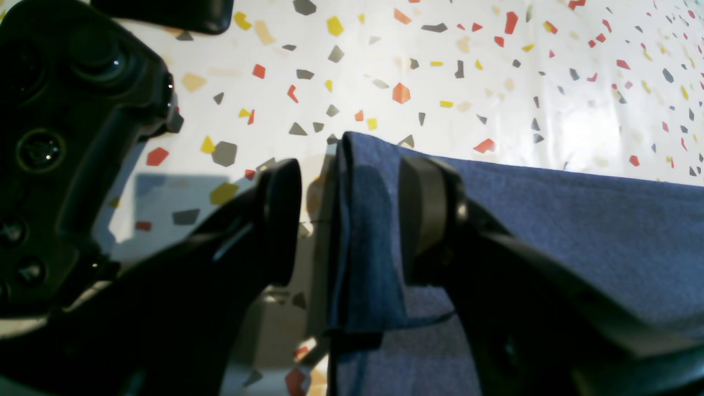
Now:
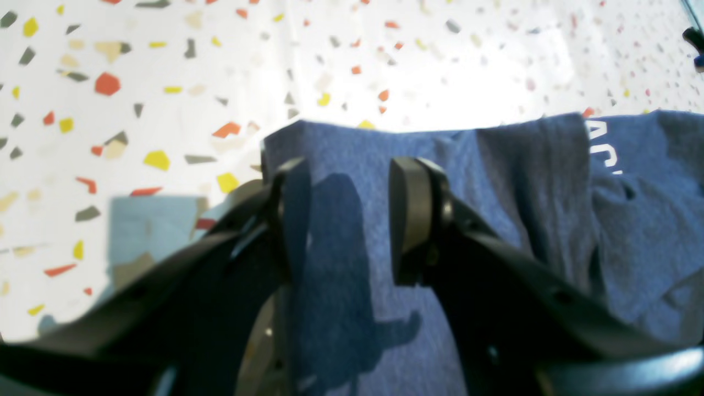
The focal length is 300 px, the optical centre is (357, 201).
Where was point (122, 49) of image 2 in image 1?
[412, 65]
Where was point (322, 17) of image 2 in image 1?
[563, 50]
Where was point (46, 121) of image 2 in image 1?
[357, 118]
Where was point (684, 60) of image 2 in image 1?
out of view
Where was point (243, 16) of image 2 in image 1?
[500, 44]
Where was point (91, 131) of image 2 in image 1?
[388, 131]
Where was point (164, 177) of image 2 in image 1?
hidden
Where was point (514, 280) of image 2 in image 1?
on the gripper
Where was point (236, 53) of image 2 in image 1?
[494, 77]
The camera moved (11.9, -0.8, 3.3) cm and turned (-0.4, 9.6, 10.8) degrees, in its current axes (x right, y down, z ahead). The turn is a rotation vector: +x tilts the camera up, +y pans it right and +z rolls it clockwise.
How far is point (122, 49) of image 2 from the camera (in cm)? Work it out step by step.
Same point in image 1: (412, 65)
Lens distortion: small
Without the rotation = (412, 65) rotated by (0.4, -9.6, -10.8) degrees = (335, 61)
Shift in x = 335 − 122 = 213 px
Pixels from centre = 335 − 357 = -22 px
Depth = (focal length × move right − pixels from centre × move ahead) / shift = (300 × 11.9 − (-22) × 3.3) / 213 = (3570 − (-72.6)) / 213 = 3642.6 / 213 = 17.1 cm
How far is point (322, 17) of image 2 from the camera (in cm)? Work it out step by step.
Same point in image 1: (563, 50)
Lens distortion: small
Without the rotation = (563, 50) rotated by (0.4, -9.6, -10.8) degrees = (469, 32)
Shift in x = 469 − 322 = 147 px
Pixels from centre = 469 − 357 = 112 px
Depth = (focal length × move right − pixels from centre × move ahead) / shift = (300 × 11.9 − 112 × 3.3) / 147 = (3570 − 369.6) / 147 = 3200.4 / 147 = 21.8 cm
